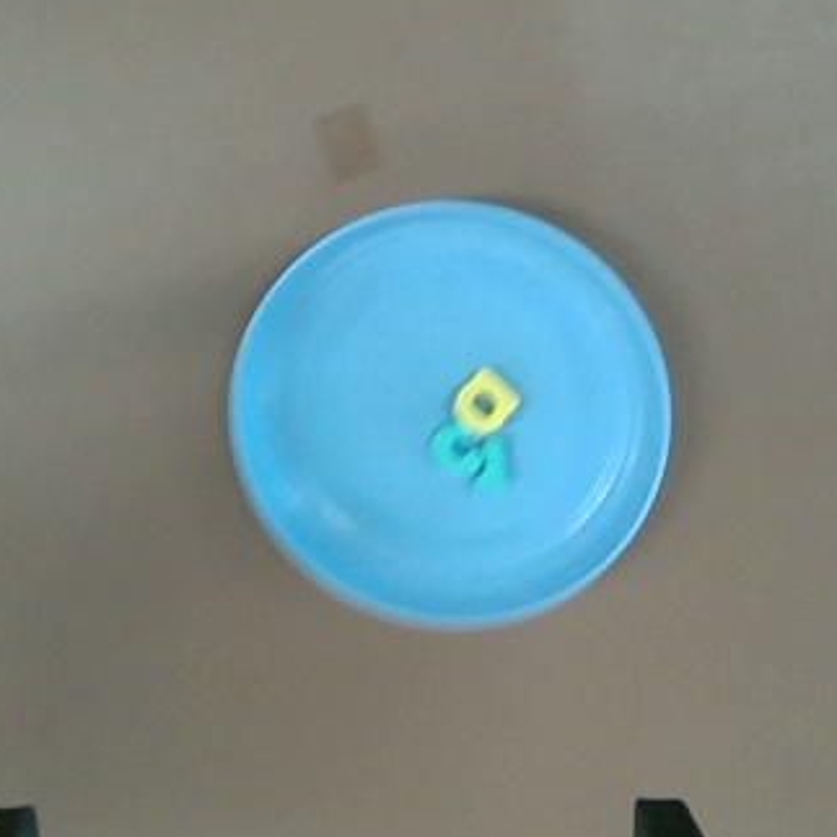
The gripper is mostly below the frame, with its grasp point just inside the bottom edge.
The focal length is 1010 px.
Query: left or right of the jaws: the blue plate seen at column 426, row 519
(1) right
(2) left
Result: (1)
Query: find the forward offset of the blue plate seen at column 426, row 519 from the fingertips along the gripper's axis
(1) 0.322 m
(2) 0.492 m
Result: (1)
